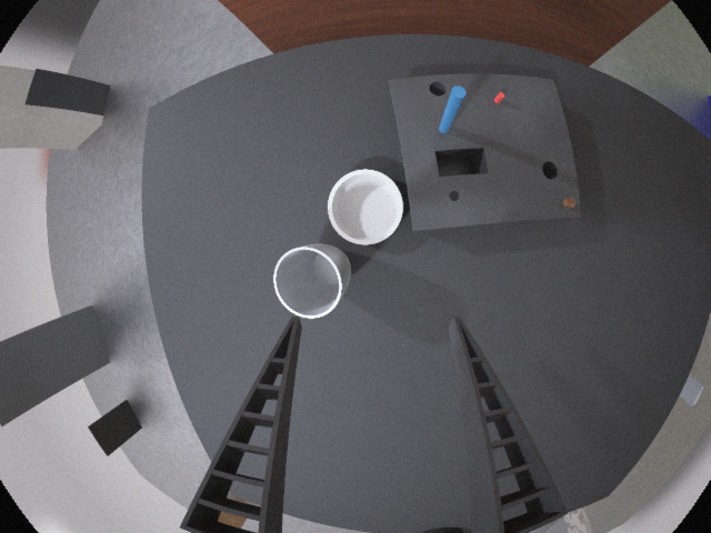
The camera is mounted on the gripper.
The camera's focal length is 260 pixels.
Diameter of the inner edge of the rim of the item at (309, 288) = 1.8 in
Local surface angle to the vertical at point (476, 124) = 90°
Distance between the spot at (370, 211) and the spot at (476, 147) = 3.9 in
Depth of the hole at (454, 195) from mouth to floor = 0.2 in
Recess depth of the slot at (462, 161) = 1.4 in
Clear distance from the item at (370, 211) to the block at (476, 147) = 0.2 in
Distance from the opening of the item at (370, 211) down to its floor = 0.6 in
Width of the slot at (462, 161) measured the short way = 0.7 in
